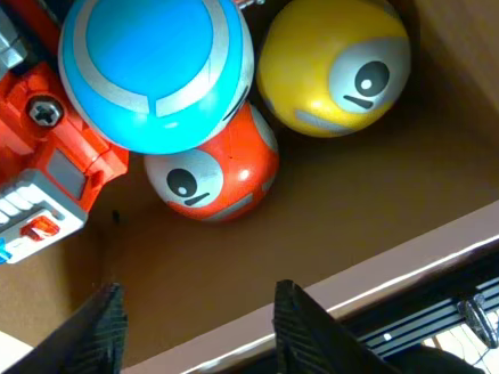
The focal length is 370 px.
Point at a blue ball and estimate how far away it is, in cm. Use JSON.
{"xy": [157, 58], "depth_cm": 9.4}
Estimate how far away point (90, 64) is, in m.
0.097
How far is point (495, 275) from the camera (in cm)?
29.7
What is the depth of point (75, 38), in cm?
9.8
